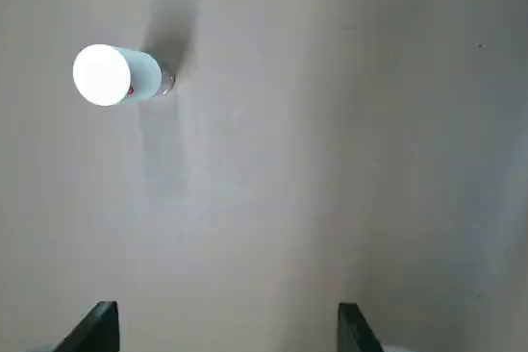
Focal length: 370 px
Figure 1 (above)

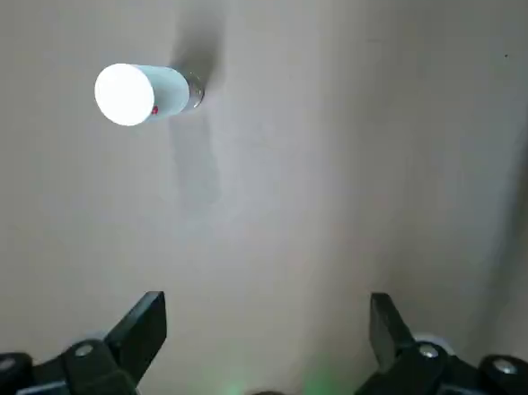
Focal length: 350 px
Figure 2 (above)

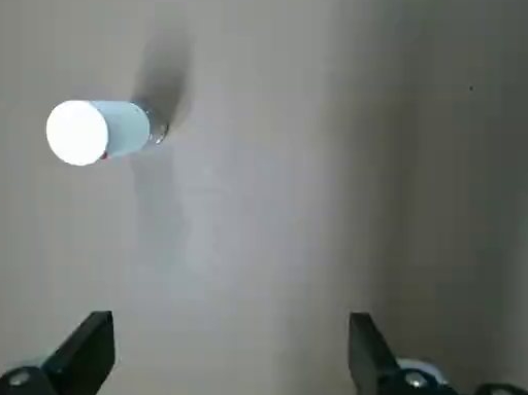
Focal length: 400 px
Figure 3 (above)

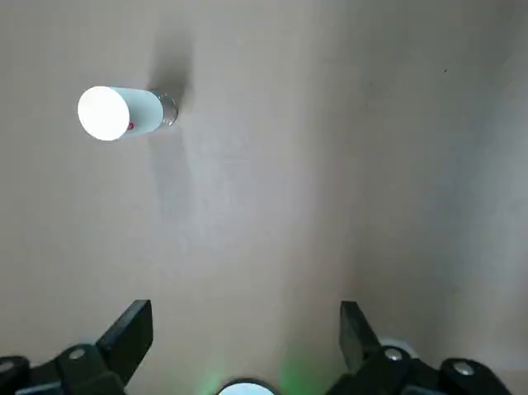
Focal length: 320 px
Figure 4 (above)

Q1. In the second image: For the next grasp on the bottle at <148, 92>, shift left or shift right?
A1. left

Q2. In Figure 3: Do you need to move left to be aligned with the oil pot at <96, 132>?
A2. Yes

